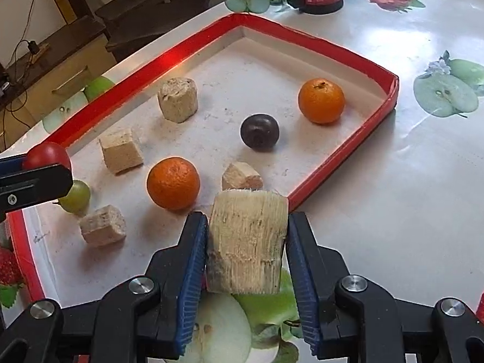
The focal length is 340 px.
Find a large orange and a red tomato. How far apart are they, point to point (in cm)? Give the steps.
Large orange: pixel (173, 179), depth ≈ 21.3 cm
Red tomato: pixel (43, 154), depth ≈ 16.3 cm
Gap in the image plane ≈ 6.9 cm
Depth gap = 21.3 − 16.3 = 5.0 cm
Straight-line distance = √(gap in the image plane² + depth gap²) = √(6.9² + 5.0²) = 8.5 cm
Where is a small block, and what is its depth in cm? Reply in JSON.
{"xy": [104, 228], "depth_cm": 20.6}
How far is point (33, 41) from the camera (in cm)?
156.3
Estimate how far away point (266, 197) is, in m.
0.119
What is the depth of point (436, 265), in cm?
16.2
